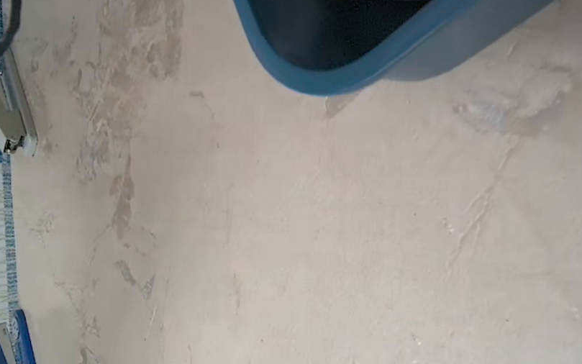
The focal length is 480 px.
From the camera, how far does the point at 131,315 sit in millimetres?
433

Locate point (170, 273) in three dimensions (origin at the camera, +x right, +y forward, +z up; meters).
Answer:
(-0.096, 0.384, -0.070)

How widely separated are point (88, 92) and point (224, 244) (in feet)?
0.798

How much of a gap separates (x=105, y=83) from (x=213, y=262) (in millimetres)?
210

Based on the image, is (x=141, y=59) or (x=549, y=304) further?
(x=141, y=59)

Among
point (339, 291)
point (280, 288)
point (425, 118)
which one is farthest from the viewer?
point (280, 288)

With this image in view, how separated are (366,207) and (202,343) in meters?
0.179

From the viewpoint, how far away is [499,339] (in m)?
0.197

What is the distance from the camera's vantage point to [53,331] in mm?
575

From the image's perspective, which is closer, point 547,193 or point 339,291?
point 547,193

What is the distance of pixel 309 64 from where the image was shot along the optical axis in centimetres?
18.3

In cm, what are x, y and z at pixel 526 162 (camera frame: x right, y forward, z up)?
(9.4, 19.2, 0.6)

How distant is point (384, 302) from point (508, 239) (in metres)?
0.070

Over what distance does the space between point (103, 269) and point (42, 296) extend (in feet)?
0.624

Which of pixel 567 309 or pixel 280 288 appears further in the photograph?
pixel 280 288

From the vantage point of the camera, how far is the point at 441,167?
0.218 metres

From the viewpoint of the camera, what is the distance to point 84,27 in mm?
485

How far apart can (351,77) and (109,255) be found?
1.212ft

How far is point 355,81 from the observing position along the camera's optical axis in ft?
0.522

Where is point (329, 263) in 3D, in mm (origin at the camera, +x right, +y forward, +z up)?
(22, 264, -43)

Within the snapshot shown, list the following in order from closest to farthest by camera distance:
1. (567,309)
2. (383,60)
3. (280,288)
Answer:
(383,60) < (567,309) < (280,288)

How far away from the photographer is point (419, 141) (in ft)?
0.743

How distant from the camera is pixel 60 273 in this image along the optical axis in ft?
1.816
